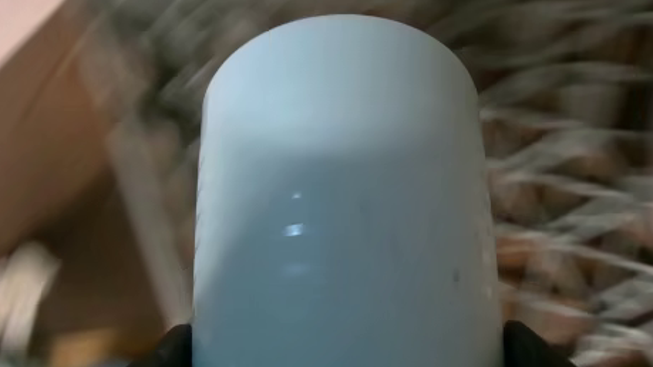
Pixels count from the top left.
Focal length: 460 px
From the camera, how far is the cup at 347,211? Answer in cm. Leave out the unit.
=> 7.6
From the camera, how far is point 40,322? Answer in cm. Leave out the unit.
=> 50.4
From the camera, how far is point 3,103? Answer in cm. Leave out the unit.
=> 60.4
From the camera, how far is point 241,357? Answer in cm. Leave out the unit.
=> 7.5
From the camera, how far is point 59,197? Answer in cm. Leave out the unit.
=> 52.7
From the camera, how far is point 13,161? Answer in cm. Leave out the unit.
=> 57.7
